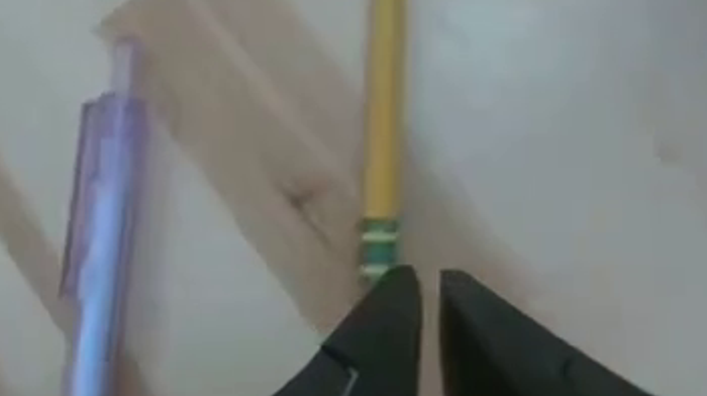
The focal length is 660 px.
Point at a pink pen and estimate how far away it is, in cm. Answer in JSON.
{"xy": [102, 235], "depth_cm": 14.1}
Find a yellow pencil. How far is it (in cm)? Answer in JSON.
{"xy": [384, 35], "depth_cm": 14.4}
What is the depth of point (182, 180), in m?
0.143
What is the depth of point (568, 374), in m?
0.069
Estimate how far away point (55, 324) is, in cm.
14.1
